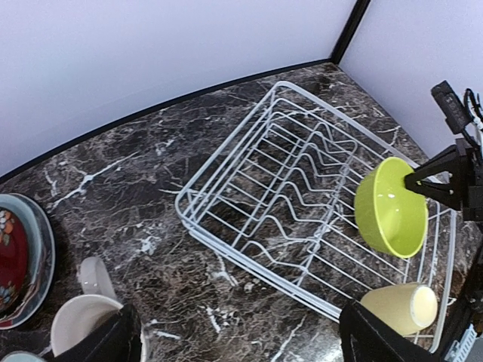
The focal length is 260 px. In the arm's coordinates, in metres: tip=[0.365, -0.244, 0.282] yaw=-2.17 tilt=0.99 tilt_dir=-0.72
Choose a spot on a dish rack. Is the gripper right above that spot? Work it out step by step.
Dish rack: at (269, 203)
Going straight down, the gripper lands at: (204, 325)
Offset right in the picture ≈ 0.100 m
Offset up in the picture ≈ 0.196 m
Picture right, in the arm's axes = (cos(yaw), sin(yaw)) = (cos(-2.17), sin(-2.17)) = (-0.564, -0.826)
Picture up, in the arm's axes = (-sin(yaw), cos(yaw)) = (0.826, -0.564)
Move = offset right * picture right + offset up * picture up = 0.100 * (-0.564, -0.826) + 0.196 * (0.826, -0.564) = (0.105, -0.193) m
Goal = tip + move = (0.365, -0.244) + (0.105, -0.193) = (0.470, -0.437) m
Length of the move = sqrt(0.105^2 + (-0.193)^2) = 0.220 m
Lined up (within 0.02 m)? 0.220 >= 0.02, so no
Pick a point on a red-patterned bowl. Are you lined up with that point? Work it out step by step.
Red-patterned bowl: at (13, 245)
Going straight down, the gripper lands at: (204, 325)
Offset right in the picture ≈ -0.278 m
Offset up in the picture ≈ 0.063 m
Picture right, in the arm's axes = (cos(yaw), sin(yaw)) = (cos(-2.17), sin(-2.17)) = (-0.564, -0.826)
Picture up, in the arm's axes = (-sin(yaw), cos(yaw)) = (0.826, -0.564)
Move = offset right * picture right + offset up * picture up = -0.278 * (-0.564, -0.826) + 0.063 * (0.826, -0.564) = (0.209, 0.194) m
Goal = tip + move = (0.365, -0.244) + (0.209, 0.194) = (0.574, -0.050) m
Length of the move = sqrt(0.209^2 + 0.194^2) = 0.285 m
Lined up (within 0.02 m)? 0.285 >= 0.02, so no
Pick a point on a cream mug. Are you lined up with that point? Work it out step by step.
Cream mug: at (86, 311)
Going straight down, the gripper lands at: (204, 325)
Offset right in the picture ≈ -0.129 m
Offset up in the picture ≈ -0.001 m
Picture right, in the arm's axes = (cos(yaw), sin(yaw)) = (cos(-2.17), sin(-2.17)) = (-0.564, -0.826)
Picture up, in the arm's axes = (-sin(yaw), cos(yaw)) = (0.826, -0.564)
Move = offset right * picture right + offset up * picture up = -0.129 * (-0.564, -0.826) + (-0.001) * (0.826, -0.564) = (0.072, 0.107) m
Goal = tip + move = (0.365, -0.244) + (0.072, 0.107) = (0.437, -0.137) m
Length of the move = sqrt(0.072^2 + 0.107^2) = 0.129 m
Lined up (within 0.02 m)? 0.129 >= 0.02, so no
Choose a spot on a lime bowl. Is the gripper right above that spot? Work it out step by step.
Lime bowl: at (391, 213)
Going straight down, the gripper lands at: (204, 325)
Offset right in the picture ≈ 0.220 m
Offset up in the picture ≈ 0.116 m
Picture right, in the arm's axes = (cos(yaw), sin(yaw)) = (cos(-2.17), sin(-2.17)) = (-0.564, -0.826)
Picture up, in the arm's axes = (-sin(yaw), cos(yaw)) = (0.826, -0.564)
Move = offset right * picture right + offset up * picture up = 0.220 * (-0.564, -0.826) + 0.116 * (0.826, -0.564) = (-0.028, -0.247) m
Goal = tip + move = (0.365, -0.244) + (-0.028, -0.247) = (0.337, -0.491) m
Length of the move = sqrt((-0.028)^2 + (-0.247)^2) = 0.249 m
Lined up (within 0.02 m)? 0.249 >= 0.02, so no
